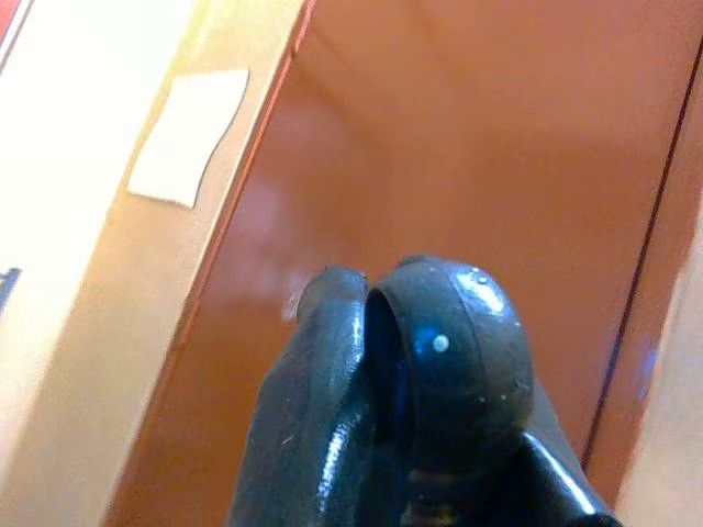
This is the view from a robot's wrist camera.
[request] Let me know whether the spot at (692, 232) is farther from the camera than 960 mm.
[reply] No.
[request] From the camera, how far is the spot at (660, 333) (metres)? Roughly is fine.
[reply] 0.51 m.
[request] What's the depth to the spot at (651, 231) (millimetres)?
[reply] 545 mm.
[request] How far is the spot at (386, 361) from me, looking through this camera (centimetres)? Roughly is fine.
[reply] 6 cm.
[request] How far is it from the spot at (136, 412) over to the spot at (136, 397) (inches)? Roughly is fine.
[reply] 1 in.
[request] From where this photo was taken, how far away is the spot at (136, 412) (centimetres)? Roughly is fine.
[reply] 87 cm.
